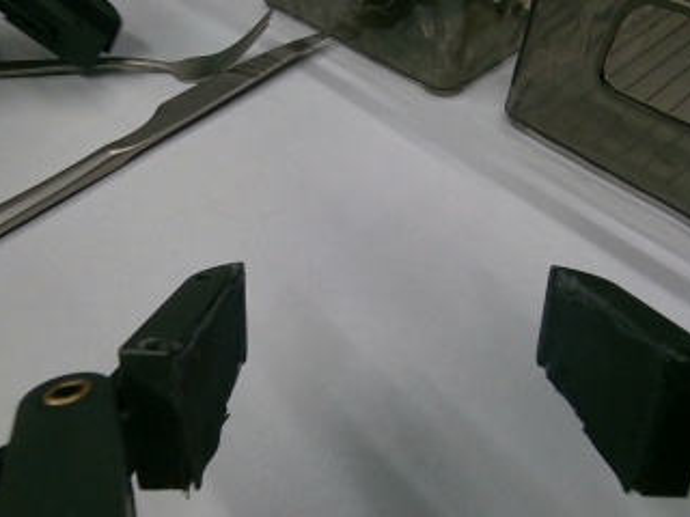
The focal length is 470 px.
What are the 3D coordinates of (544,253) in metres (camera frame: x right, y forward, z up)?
(0.067, 0.158, 0.002)

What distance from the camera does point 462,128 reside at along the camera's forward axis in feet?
0.655

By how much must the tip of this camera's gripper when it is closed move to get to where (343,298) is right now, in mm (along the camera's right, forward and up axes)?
(-10, 40, -6)

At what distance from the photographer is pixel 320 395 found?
0.134m

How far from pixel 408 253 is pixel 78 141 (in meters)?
0.163

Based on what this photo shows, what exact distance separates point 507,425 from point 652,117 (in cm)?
10.9

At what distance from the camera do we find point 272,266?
16.3cm

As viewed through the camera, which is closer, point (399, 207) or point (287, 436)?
point (287, 436)

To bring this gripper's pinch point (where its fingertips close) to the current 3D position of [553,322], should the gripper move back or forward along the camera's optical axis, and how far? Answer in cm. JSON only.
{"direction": "back", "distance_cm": 1.9}

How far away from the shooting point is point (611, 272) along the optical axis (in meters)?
0.152

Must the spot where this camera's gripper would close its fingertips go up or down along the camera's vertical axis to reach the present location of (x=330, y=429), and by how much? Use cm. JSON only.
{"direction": "down", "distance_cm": 4.0}

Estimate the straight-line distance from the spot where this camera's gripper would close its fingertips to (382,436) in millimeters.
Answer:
43

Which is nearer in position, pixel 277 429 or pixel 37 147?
pixel 277 429

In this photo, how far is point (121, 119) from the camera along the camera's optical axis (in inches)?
8.77

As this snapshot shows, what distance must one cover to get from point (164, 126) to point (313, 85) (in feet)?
0.238

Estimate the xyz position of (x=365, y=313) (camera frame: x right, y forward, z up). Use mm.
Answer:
(6, 149, -17)

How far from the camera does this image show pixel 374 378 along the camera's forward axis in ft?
0.445

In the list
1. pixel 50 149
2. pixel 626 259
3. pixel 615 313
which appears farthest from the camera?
pixel 50 149

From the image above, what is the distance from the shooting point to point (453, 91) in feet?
0.699

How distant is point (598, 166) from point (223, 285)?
6.02 inches

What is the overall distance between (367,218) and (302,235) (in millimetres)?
25

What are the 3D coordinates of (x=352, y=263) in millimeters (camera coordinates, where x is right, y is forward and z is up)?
(3, 161, -2)

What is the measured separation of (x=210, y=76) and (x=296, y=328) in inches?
6.02

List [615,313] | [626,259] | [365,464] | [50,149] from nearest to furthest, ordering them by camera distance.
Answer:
[615,313], [365,464], [626,259], [50,149]

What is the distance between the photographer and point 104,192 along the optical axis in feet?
0.633

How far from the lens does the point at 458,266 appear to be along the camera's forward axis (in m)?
0.157

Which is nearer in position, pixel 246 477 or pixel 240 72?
pixel 246 477
